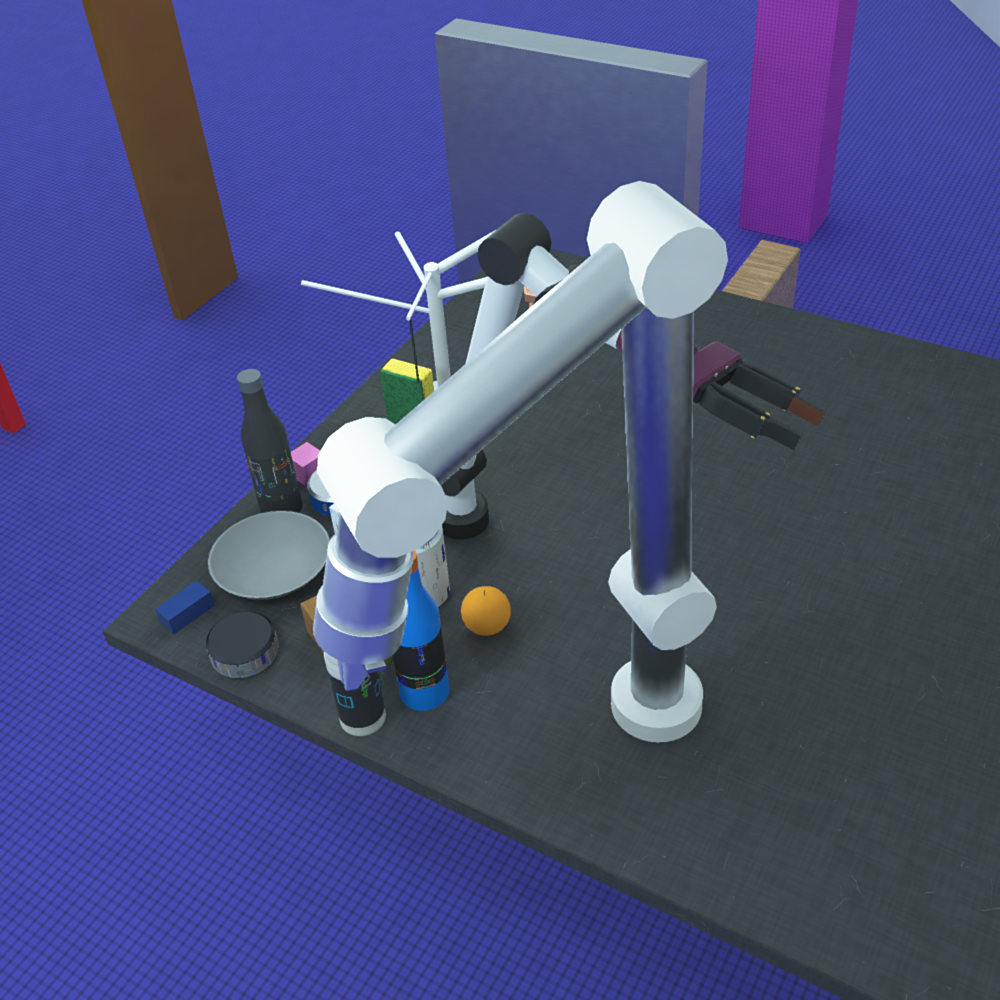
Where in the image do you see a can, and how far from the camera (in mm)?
[242,645], 1453 mm

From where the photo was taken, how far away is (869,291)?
3.214 metres

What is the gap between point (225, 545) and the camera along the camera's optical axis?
1597 millimetres

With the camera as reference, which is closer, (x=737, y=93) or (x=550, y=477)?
(x=550, y=477)

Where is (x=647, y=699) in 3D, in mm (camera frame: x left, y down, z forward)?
(-166, 224, 1339)

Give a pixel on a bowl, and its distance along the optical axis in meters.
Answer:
[269,555], 1.610 meters

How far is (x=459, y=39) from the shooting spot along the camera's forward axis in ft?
9.176

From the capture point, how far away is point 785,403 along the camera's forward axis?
48.64 inches

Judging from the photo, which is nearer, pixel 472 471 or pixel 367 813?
pixel 472 471

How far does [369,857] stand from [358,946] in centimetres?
16.0

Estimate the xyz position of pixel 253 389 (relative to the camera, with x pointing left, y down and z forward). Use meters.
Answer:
(0.316, -0.142, 1.527)

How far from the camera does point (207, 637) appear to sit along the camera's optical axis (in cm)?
146.9

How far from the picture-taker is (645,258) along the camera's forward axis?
0.919 meters

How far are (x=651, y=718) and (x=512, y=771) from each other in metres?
0.167

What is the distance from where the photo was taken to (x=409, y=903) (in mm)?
1975

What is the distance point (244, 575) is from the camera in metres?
1.584

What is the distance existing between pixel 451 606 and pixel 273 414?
0.347 meters

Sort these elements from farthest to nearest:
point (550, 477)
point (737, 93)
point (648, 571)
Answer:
point (737, 93), point (550, 477), point (648, 571)

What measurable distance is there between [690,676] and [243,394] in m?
0.667
